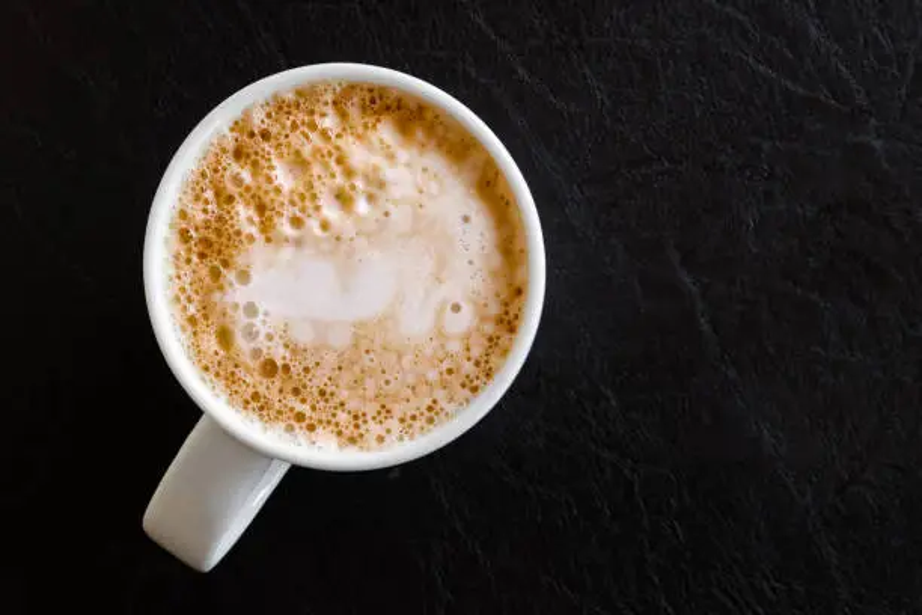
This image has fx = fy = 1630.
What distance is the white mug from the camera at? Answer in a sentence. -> I'd estimate 0.345 m.
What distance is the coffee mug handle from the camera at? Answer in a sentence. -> I'd estimate 0.350 m.
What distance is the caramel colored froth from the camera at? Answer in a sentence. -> I'd estimate 0.347 m.
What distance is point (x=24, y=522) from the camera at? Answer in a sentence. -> I'd estimate 0.404 m.
